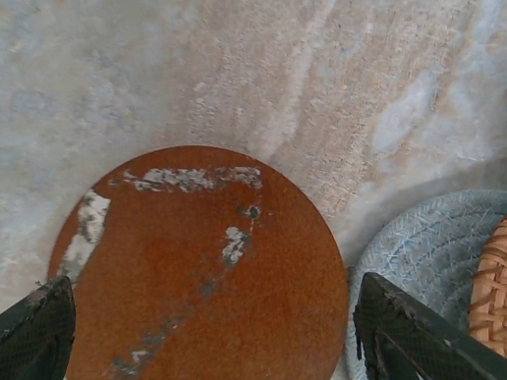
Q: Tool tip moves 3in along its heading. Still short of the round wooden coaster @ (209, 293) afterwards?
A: no
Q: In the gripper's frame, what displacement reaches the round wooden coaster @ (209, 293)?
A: 0.1in to the left; 1.2in down; 1.2in forward
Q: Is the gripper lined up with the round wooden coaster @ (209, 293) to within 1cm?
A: no
